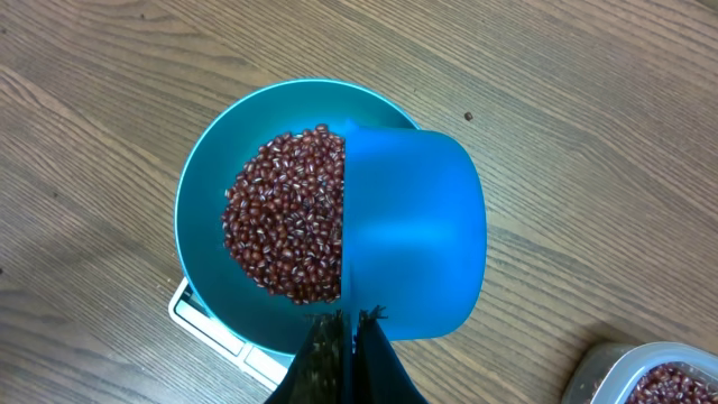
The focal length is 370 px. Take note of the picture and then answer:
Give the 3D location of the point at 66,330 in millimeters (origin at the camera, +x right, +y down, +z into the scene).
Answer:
(-258, 116, 321)

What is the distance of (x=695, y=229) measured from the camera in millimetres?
303

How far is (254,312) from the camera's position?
23.4 centimetres

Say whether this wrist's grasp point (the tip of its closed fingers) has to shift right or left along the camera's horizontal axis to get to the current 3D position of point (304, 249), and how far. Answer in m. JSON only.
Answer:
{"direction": "left", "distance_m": 0.037}

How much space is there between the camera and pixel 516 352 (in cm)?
30.3

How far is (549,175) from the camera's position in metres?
0.311

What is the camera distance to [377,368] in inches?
2.52

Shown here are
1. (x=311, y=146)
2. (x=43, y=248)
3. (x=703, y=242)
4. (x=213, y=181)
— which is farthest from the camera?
(x=43, y=248)

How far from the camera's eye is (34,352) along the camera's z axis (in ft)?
1.055

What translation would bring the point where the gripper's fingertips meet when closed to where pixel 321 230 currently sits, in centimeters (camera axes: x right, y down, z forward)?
(-2.5, -1.3, 17.1)

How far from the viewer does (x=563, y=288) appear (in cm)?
30.5

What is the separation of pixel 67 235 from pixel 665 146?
1.749 ft

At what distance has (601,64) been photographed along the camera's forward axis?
1.036 ft

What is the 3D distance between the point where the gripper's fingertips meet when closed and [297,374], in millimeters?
34

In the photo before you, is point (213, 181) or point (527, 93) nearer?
point (213, 181)

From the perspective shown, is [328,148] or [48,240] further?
[48,240]

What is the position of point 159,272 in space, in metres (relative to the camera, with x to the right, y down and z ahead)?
(-0.174, 0.064, 0.321)

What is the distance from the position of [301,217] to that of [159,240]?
0.488 ft

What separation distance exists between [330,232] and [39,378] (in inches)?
11.76

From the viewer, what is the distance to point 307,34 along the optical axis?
329mm

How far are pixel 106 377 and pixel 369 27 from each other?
1.277 ft

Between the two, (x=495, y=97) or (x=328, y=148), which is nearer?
(x=328, y=148)

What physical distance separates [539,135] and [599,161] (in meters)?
0.056

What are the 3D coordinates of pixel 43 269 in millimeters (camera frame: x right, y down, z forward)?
(-283, 63, 326)

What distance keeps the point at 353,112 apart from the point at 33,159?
0.310 metres

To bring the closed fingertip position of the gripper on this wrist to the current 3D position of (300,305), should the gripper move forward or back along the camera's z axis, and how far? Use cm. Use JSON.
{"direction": "forward", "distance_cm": 15.7}

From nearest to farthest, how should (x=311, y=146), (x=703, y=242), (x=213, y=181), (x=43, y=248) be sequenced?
(x=213, y=181) → (x=311, y=146) → (x=703, y=242) → (x=43, y=248)
